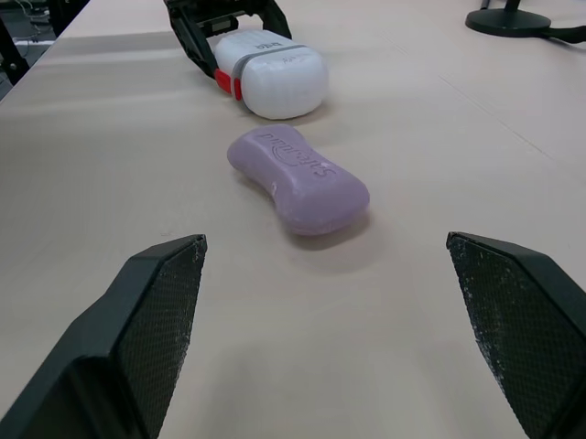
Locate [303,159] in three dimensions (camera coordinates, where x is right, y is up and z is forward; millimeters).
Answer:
(4, 32, 183)

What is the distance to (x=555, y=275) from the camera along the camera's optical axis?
0.224ft

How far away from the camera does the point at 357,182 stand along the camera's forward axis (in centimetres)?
17.9

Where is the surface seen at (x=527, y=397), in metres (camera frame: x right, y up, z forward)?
(0.046, -0.035, 0.070)

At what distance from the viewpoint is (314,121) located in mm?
285

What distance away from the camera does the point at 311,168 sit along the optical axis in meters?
0.178

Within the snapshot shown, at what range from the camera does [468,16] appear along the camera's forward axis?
0.486m

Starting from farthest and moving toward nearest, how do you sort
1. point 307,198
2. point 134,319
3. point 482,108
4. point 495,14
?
point 495,14
point 482,108
point 307,198
point 134,319

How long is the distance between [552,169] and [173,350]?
0.258 m

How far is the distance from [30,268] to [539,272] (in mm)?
205

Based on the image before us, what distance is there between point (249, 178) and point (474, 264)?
16.2 cm

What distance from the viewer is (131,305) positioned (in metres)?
0.062

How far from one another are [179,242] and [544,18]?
1.963ft

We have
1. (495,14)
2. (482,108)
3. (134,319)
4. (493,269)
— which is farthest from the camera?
(495,14)

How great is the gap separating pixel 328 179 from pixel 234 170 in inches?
3.35

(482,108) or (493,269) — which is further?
(482,108)

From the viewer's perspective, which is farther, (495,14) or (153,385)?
(495,14)

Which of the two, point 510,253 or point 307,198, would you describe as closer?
point 510,253

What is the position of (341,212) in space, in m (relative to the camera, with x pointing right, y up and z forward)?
(0.022, 0.004, 0.171)

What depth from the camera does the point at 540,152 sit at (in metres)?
0.249

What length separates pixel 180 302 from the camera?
8.3cm

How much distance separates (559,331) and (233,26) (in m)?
0.369

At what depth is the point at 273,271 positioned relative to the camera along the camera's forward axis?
0.169 m
